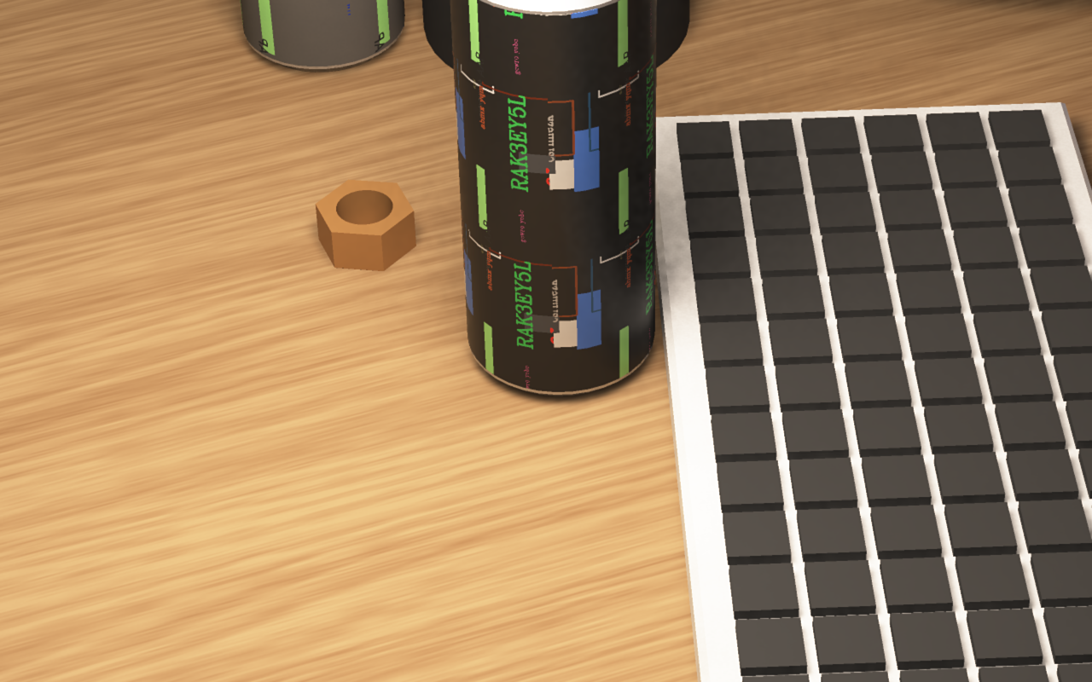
Q1. Where along the depth axis is the nut at column 366, row 225, counting from the camera? Reply in plain English.
A1. 0.806 meters or so.

Q2. Is the spot at pixel column 835, row 222 less than 0.51 meters from the camera? True or false?
A2. false

Q3. Is the spot at pixel column 1013, row 240 more distant from the camera than 2 meters? True or false?
A3. false

Q4. Please tell me the depth of the spot at pixel column 295, row 536 as seen from the camera. Reply in plain English.
A4. The spot at pixel column 295, row 536 sits about 0.726 meters away.

Q5. Estimate, in the real 3D scene, the distance from the nut at column 366, row 225 to the spot at pixel column 295, row 536. Reply in plain English.
A5. That's roughly 0.117 meters.

Q6. What's the distance from my viewpoint to the spot at pixel column 472, row 331? Reply in plain English.
A6. I'd say 0.768 meters.

Q7. Measure how far the spot at pixel column 835, row 222 and the spot at pixel column 1013, row 240 are from each other. Reply in plain English.
A7. About 0.051 meters, straight-line.

